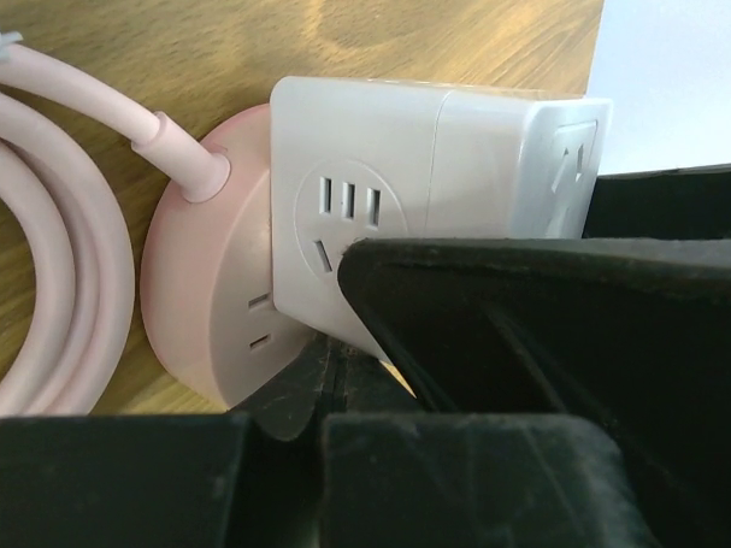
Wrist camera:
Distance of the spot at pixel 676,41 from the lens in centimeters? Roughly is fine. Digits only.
42

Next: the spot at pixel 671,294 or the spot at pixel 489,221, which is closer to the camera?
spot at pixel 671,294

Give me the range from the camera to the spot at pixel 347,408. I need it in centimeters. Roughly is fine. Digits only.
8

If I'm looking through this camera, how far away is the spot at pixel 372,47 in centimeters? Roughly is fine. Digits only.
17

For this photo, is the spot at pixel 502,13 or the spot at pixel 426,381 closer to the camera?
spot at pixel 426,381

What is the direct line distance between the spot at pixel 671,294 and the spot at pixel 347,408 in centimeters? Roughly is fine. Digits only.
5

